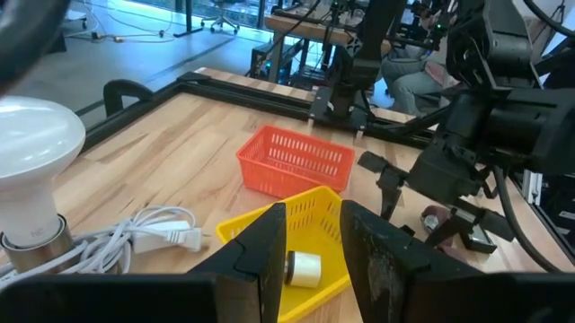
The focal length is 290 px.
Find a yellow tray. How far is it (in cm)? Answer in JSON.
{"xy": [312, 206], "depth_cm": 36.6}
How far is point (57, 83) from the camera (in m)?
2.480
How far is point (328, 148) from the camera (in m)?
0.464
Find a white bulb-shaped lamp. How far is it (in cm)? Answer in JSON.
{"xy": [42, 130], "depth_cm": 18.7}
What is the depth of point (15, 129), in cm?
17.8
